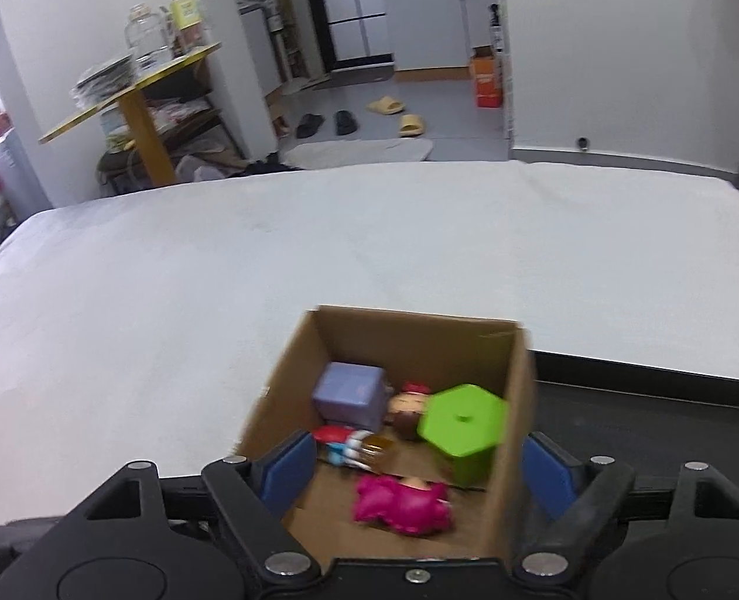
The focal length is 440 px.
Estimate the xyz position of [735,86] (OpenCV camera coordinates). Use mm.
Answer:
(1178, -760, 930)

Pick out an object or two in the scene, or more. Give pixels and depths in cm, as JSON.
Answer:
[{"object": "green hexagonal tub", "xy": [464, 424], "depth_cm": 25.5}, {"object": "black tray", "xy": [657, 415], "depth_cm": 27.2}, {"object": "lilac cube", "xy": [350, 395], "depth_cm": 29.9}]

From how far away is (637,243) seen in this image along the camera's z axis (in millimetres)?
422

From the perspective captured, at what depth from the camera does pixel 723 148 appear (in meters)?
1.097

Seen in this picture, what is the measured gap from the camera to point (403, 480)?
0.266 meters

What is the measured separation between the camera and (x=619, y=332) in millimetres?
343

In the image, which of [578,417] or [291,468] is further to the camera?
[578,417]

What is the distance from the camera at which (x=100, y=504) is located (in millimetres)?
70

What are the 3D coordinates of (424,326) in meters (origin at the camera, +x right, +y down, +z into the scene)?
(0.035, 0.017, 0.281)

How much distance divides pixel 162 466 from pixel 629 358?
1.395 ft

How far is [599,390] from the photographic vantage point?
304 millimetres

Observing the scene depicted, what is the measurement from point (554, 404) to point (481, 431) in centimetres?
9.7

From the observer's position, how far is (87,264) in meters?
0.704

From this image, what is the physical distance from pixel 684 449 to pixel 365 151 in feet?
5.481

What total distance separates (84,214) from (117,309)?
22.75 inches

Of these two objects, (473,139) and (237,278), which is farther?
(473,139)

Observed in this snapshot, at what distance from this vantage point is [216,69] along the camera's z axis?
1513 mm

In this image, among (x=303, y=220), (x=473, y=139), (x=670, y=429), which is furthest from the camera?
(x=473, y=139)
